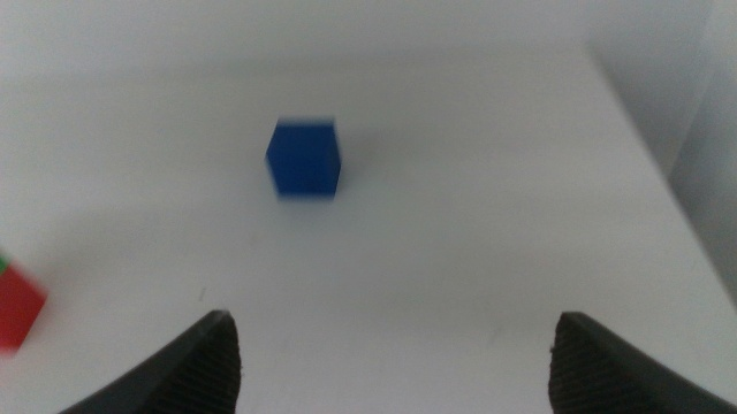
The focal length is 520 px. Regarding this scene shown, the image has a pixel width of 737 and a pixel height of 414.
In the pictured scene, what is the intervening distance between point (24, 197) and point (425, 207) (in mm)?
356

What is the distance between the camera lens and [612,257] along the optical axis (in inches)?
14.72

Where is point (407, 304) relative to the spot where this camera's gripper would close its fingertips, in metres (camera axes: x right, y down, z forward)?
(0.020, 0.037, 0.247)

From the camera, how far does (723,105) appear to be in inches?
23.88

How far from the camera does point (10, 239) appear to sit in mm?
435

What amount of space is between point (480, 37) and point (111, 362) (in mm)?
489

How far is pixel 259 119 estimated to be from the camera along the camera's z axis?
518 millimetres

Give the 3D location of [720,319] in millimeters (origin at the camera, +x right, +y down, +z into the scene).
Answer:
(225, 72, 334)

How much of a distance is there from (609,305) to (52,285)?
16.04 inches

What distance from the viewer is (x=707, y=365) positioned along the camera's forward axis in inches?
12.42

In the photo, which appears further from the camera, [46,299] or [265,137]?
[265,137]

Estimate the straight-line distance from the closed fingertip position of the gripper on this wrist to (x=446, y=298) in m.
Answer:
0.25

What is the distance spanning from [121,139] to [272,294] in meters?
0.25

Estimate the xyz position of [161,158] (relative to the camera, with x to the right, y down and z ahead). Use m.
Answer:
(-0.195, -0.045, 0.492)

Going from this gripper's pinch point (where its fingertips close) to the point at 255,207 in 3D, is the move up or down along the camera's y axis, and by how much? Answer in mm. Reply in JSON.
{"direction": "up", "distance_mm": 30}

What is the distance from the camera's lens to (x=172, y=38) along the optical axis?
0.62 metres

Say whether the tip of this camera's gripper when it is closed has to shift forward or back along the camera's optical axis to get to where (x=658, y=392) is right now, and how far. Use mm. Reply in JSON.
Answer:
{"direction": "back", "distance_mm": 37}

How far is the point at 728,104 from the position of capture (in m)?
0.60

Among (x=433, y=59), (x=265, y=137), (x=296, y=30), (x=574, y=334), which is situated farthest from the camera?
(x=296, y=30)

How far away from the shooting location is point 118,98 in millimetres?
557

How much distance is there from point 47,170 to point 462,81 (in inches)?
16.03

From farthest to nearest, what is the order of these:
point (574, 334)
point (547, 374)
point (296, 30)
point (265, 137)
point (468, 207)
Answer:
point (296, 30), point (265, 137), point (468, 207), point (547, 374), point (574, 334)

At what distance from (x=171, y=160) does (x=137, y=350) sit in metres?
0.19

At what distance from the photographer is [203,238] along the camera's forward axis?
0.42 meters

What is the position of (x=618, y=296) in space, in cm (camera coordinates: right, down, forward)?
(16.9, 6.1, 35.3)

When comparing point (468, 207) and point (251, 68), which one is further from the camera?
point (251, 68)

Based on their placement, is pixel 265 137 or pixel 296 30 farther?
pixel 296 30
